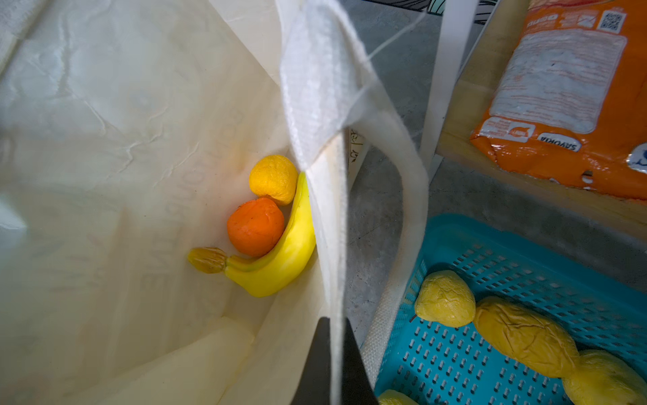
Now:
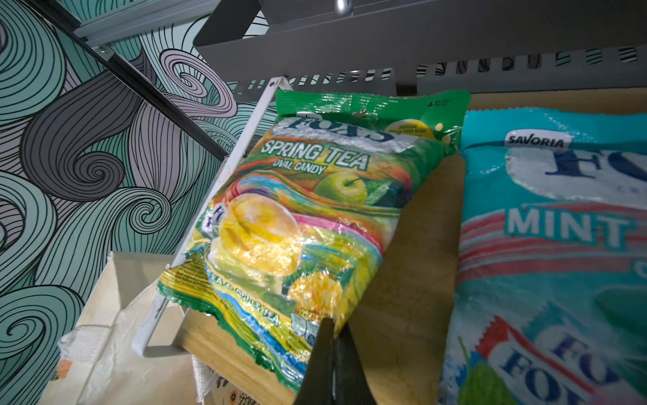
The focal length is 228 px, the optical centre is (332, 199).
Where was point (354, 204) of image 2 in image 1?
out of view
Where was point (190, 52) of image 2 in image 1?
out of view
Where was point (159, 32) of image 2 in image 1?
out of view
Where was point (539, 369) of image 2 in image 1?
moved
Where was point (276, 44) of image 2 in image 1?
out of view
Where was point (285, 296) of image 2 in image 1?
out of view
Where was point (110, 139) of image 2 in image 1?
out of view
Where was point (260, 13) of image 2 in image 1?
out of view
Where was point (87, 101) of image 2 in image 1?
out of view
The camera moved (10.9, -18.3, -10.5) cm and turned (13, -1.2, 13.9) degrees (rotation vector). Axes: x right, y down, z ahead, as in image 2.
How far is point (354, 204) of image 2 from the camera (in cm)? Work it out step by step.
Same point in image 1: out of view, so can't triangulate
Depth ≈ 9.7 cm
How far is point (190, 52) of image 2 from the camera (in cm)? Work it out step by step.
Same point in image 1: out of view, so can't triangulate
Depth ≈ 45.0 cm
